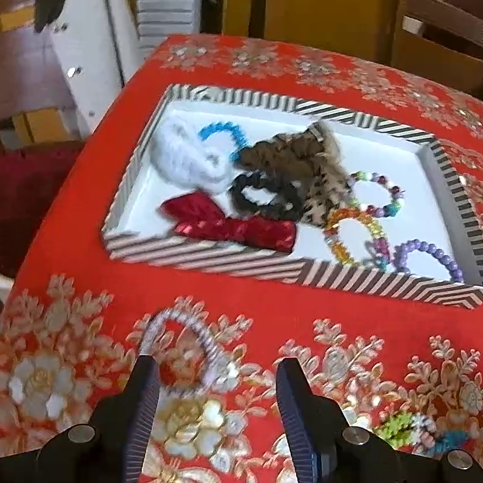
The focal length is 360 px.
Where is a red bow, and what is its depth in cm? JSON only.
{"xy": [198, 215], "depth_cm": 28.3}
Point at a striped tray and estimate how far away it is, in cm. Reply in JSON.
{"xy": [439, 215], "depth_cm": 33.1}
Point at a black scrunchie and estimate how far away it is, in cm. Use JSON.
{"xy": [286, 205], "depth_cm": 31.5}
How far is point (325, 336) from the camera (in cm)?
25.4
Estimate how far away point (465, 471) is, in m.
0.059
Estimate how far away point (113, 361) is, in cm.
23.7
